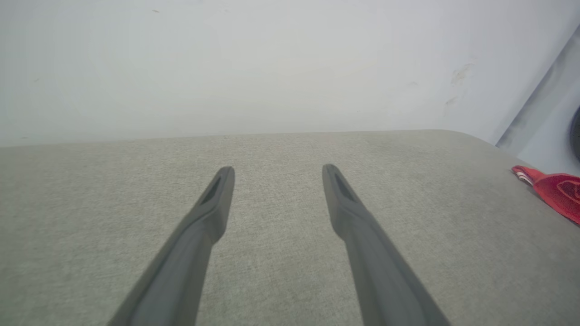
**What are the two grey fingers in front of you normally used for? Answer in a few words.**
Gripping and holding objects

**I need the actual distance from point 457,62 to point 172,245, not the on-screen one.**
87.0 cm

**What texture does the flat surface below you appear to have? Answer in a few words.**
Finely speckled

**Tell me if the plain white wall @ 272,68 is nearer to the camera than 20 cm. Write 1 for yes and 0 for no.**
0

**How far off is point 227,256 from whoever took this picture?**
18.0 cm

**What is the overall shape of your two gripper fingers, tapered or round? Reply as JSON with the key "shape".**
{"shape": "tapered"}

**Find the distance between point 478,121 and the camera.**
86.5 cm

